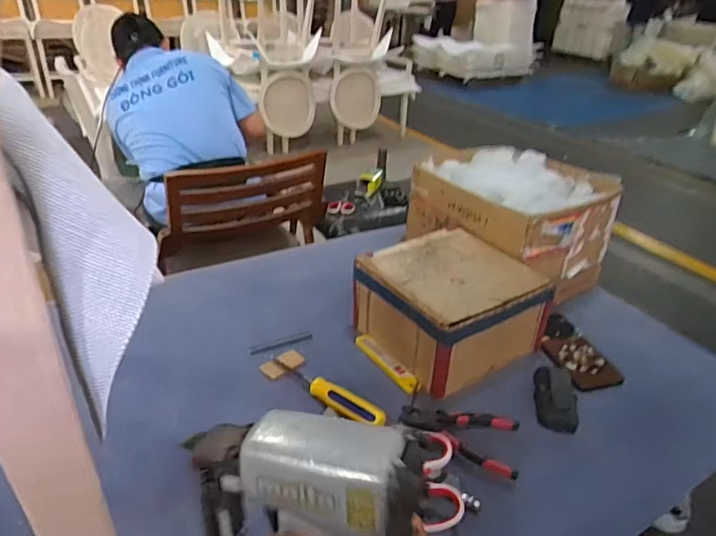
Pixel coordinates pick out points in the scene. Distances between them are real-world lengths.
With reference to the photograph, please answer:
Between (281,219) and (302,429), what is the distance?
1445 millimetres

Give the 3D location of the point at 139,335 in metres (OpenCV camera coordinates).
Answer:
(-0.326, 0.100, 0.775)

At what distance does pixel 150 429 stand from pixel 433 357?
0.375m

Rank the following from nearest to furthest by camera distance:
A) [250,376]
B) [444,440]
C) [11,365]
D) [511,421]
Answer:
1. [11,365]
2. [444,440]
3. [511,421]
4. [250,376]

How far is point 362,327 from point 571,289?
1.298 feet

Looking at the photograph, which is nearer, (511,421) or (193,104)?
(511,421)

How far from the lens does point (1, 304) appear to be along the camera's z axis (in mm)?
239

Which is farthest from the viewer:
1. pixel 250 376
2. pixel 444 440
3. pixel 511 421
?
pixel 250 376

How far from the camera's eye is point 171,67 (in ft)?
5.658

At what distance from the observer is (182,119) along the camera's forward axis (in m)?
1.758

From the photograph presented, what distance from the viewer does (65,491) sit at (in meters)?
0.296

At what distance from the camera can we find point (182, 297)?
0.856m

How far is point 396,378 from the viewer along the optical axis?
74.3cm

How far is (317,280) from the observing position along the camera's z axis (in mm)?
948

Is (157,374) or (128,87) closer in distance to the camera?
(157,374)

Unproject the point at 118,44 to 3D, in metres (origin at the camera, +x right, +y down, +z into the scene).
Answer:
(-0.851, -0.797, 1.845)

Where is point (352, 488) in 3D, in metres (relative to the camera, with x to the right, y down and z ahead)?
(-0.003, 0.104, 0.245)

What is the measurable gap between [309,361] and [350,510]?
55.4cm

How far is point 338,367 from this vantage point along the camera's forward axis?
0.777m

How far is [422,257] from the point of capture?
82.6 cm

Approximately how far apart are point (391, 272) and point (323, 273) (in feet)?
0.724

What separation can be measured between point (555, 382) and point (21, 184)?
69.5 centimetres

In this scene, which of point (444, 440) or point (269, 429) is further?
point (444, 440)
